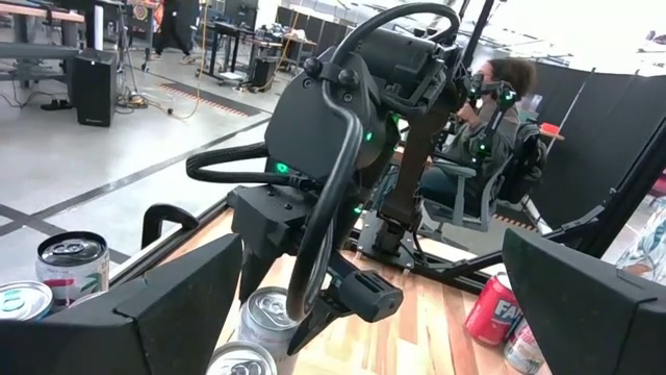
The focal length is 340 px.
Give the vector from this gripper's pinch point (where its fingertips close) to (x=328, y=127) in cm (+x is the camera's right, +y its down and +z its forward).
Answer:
(-1.4, -5.6, 9.1)

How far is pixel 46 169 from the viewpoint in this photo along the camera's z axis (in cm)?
235.0

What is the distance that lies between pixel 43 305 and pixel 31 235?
199.2cm

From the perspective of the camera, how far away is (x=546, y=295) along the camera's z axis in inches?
3.31

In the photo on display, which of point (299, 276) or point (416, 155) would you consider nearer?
point (299, 276)

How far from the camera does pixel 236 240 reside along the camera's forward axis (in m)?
0.102

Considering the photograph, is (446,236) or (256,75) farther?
(256,75)

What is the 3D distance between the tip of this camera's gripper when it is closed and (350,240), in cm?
65.7

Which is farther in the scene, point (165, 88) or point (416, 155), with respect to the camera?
point (165, 88)

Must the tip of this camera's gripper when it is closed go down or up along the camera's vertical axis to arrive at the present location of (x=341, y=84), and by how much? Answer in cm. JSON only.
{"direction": "up", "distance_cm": 8.2}

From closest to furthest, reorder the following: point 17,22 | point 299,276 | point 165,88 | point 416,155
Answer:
point 299,276
point 416,155
point 17,22
point 165,88

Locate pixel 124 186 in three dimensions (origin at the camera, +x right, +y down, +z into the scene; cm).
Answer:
(-151.5, -2.5, 240.6)

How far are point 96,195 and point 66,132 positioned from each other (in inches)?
46.99

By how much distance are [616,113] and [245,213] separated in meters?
4.248

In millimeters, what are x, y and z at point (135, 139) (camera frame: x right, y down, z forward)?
(-1902, -490, 3195)

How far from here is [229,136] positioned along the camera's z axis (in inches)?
153.27

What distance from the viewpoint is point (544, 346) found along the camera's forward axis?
0.281ft

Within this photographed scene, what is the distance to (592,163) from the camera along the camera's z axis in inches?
129.51

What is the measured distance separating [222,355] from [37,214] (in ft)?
7.620

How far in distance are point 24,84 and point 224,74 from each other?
2836mm

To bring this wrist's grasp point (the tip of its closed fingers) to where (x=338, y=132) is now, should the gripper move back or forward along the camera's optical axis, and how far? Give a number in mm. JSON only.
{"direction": "forward", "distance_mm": 89}

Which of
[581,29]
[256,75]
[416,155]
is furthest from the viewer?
[256,75]

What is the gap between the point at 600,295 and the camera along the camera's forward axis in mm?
68

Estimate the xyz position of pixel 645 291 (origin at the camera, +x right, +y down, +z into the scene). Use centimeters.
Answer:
(6.0, 1.9, 6.4)

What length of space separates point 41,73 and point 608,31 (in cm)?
631.7

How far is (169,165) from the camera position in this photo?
2911 mm

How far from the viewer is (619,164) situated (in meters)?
2.995
